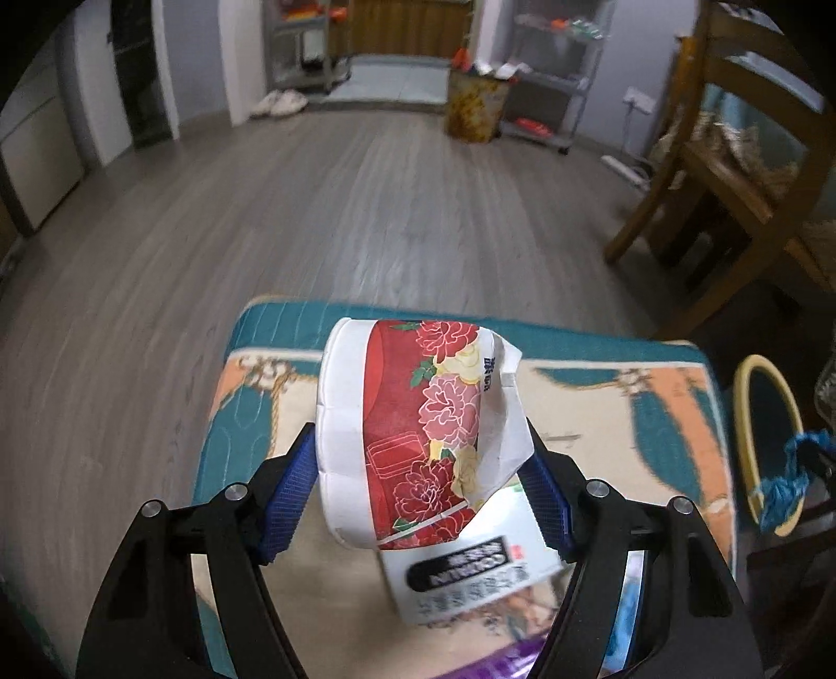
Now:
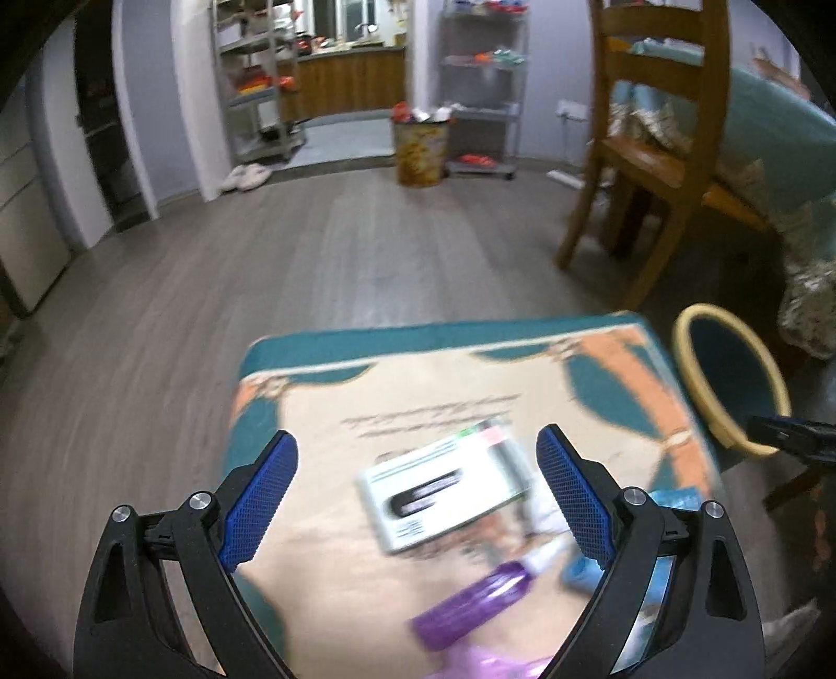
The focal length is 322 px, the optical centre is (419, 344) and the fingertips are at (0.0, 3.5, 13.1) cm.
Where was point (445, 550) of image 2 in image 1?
[465, 620]
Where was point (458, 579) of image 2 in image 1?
[472, 649]
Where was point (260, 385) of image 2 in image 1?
[252, 368]
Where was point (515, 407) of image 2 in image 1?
[575, 450]
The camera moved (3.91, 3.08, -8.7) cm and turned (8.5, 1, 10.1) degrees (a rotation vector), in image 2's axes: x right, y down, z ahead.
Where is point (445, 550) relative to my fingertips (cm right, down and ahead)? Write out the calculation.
Match in image 1: (465, 620)
Lens distortion: too large to triangulate
Depth by eye ~ 21.0 cm
Right of the camera ~ 2.0 cm
Down from the camera ~ 15.7 cm
Offset = (right, down, depth) - fingertips = (2.0, 15.7, 21.0) - (0.0, 3.5, 13.1) = (2.0, 12.2, 7.9) cm
If I closed now, would that point be between the fingertips? no
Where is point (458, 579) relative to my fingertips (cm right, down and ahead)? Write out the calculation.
Match in image 1: (472, 649)
Lens distortion: too large to triangulate
Depth by eye ~ 19.4 cm
Right of the camera ~ 2.9 cm
Down from the camera ~ 17.7 cm
Offset = (right, down, depth) - fingertips = (2.9, 17.7, 19.4) - (0.0, 3.5, 13.1) = (2.9, 14.2, 6.3) cm
If I closed now, would that point be between the fingertips? no
